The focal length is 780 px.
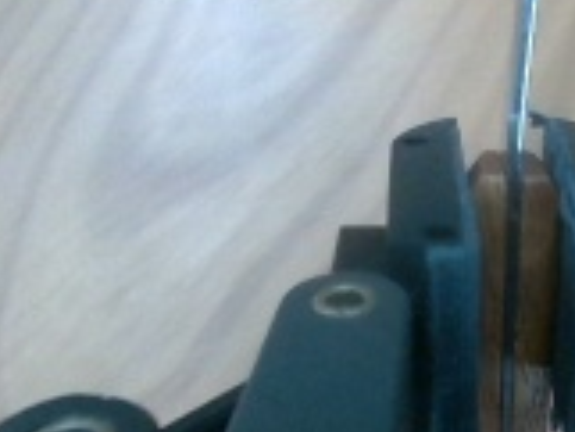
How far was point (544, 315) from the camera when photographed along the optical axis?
88 mm

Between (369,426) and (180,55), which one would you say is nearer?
(369,426)

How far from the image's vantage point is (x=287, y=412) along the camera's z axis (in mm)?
63

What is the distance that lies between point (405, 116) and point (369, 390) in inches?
3.93

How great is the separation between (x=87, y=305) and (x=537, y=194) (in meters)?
0.093

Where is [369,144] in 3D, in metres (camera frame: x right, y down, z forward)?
(0.017, -0.014, 0.155)

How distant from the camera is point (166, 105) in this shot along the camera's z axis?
15.6 centimetres

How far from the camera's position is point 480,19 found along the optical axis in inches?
6.24

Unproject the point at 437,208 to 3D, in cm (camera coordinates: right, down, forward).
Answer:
(1.6, -0.1, 8.3)

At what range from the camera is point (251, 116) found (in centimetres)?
15.6

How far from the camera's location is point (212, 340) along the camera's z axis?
148 millimetres

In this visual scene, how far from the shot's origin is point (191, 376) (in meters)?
0.147

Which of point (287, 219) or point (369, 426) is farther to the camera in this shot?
point (287, 219)

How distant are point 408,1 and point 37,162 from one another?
78mm

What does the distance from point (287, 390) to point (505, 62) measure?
4.42 inches

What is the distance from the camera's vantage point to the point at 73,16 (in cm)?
16.0

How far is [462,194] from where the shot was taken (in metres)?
0.085

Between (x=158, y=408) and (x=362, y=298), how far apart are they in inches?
3.17

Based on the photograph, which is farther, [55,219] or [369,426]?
[55,219]

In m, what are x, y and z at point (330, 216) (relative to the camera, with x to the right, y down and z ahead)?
(0.009, 0.000, 0.152)

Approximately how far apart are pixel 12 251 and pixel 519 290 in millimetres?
99
